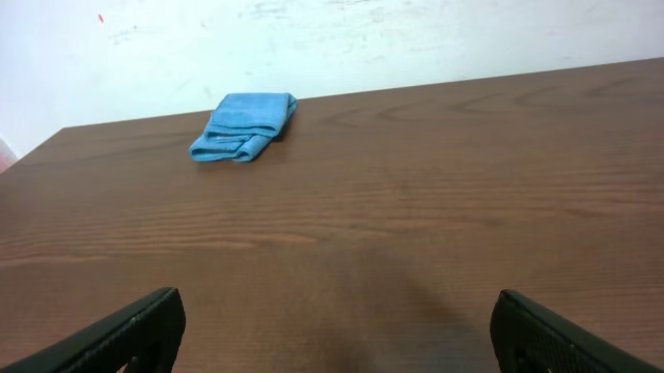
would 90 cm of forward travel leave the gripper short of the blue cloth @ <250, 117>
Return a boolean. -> False
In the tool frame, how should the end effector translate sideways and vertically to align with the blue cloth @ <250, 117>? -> Shift 12.2 cm to the left and 5.2 cm down.
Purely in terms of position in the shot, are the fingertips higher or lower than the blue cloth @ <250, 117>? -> In the shot, the fingertips appear lower than the blue cloth @ <250, 117>.
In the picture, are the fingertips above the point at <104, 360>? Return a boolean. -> True.
